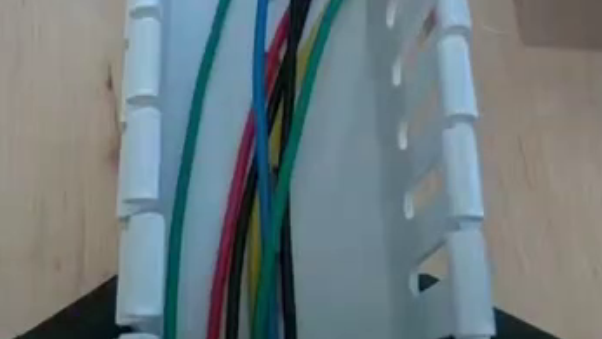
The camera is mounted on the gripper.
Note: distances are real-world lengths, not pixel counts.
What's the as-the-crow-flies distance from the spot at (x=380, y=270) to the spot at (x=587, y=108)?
7.6 centimetres
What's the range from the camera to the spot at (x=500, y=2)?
15.7 centimetres
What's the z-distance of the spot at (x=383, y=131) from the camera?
11.8 centimetres
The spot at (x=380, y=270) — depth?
10.9 centimetres
